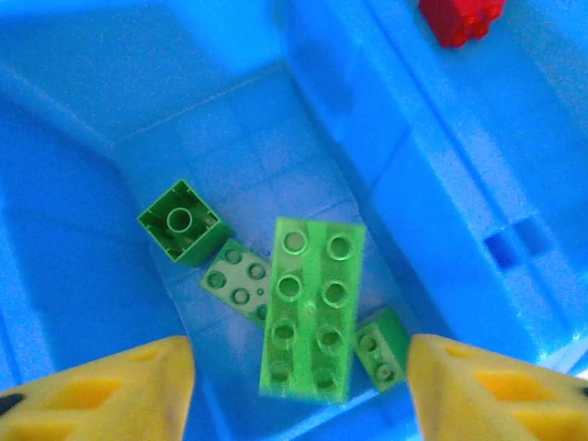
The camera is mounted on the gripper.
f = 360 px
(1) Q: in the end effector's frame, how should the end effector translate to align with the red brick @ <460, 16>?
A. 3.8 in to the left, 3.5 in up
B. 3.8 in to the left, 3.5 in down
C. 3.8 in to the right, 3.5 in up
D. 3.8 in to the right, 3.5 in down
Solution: C
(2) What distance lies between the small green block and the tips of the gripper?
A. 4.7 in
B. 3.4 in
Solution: A
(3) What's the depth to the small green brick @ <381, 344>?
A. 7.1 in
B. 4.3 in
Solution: A
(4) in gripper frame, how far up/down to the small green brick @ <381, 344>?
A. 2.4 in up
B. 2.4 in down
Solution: B
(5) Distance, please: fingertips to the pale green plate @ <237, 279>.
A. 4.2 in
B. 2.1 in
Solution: A
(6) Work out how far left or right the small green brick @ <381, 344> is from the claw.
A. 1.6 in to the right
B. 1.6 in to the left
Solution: A
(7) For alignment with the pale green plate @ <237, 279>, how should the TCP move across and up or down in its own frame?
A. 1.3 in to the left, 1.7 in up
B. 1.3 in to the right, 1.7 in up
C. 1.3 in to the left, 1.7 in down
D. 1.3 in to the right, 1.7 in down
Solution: C
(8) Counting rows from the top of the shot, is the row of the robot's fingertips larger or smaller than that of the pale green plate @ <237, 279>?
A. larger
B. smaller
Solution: A
